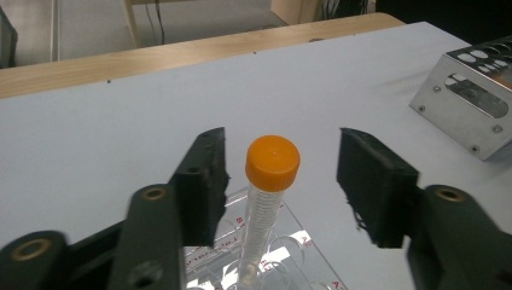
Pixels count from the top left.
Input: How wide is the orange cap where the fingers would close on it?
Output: 2.0 cm.
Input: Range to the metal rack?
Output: 27.2 cm.
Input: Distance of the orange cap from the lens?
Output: 9.9 cm.
